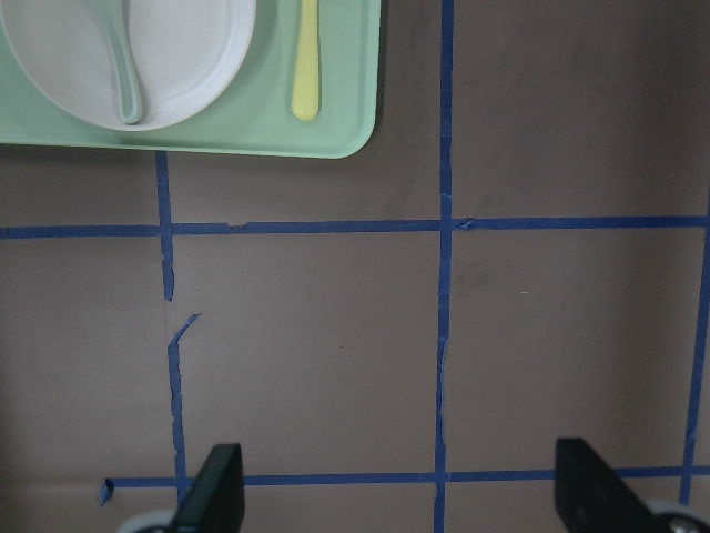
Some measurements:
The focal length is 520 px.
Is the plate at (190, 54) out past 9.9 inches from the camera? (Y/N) Y
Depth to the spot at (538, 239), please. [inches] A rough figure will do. 18 inches
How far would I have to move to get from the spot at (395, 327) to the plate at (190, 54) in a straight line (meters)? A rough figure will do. 0.29 meters
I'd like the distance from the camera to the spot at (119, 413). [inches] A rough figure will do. 19 inches
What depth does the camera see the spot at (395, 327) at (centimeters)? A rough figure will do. 47 centimeters
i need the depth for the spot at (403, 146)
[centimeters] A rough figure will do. 44 centimeters
